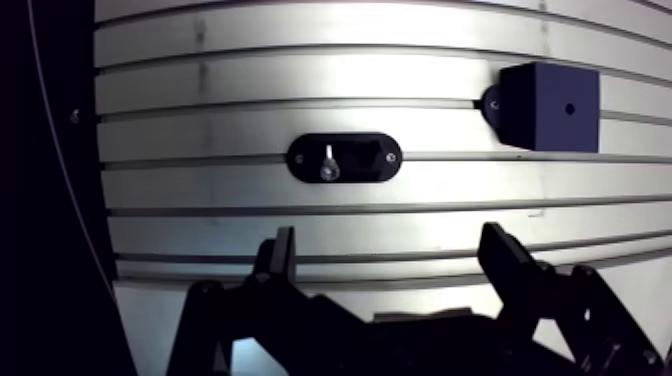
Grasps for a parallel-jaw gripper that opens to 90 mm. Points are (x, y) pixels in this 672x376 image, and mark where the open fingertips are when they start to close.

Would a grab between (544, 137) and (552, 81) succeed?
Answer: No

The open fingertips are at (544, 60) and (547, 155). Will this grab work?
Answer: Yes

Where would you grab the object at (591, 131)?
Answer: [[540, 156], [542, 59]]

